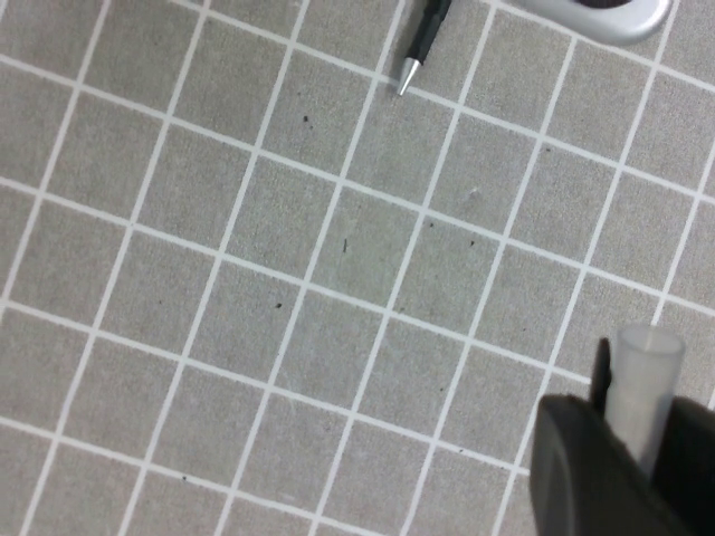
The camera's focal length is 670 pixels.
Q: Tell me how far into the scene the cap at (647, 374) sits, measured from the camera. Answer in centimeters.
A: 9.5 cm
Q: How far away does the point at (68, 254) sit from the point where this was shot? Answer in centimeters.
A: 27.9 cm
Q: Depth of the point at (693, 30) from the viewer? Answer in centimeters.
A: 30.3 cm
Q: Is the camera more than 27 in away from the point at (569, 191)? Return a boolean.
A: False
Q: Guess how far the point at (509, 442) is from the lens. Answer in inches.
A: 11.6 in
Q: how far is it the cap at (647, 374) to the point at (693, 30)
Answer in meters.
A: 0.266 m
